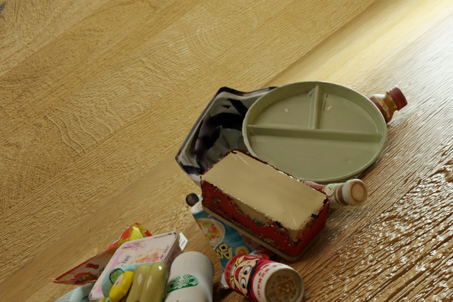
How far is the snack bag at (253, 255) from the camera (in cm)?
81.2
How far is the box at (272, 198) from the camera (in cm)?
77.5
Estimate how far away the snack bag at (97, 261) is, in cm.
116.6
